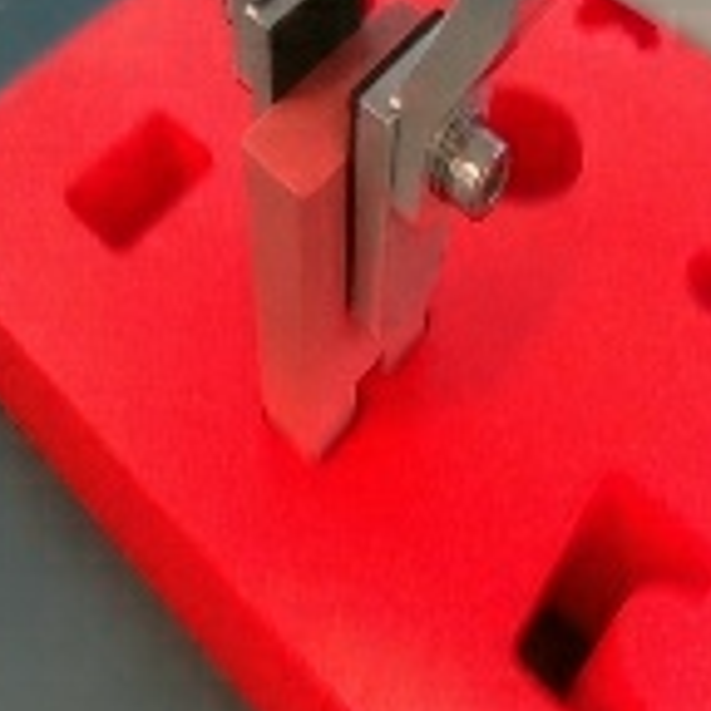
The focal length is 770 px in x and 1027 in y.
Measured from the camera, the spot at [456, 392] is 17.4 cm away.
Measured from the camera, the spot at [614, 199] is 20.6 cm away.
Measured from the camera, the spot at [7, 120] is 20.7 cm away.
Measured from the camera, the spot at [56, 506] is 20.9 cm away.
Measured from the camera, the spot at [91, 195] is 20.4 cm away.
Measured from the camera, the spot at [160, 515] is 16.1 cm away.
The real-world distance between the spot at [160, 515] and the spot at [91, 195] is approximately 7.8 cm.
The z-distance from the camera to the spot at [570, 254] is 19.6 cm.
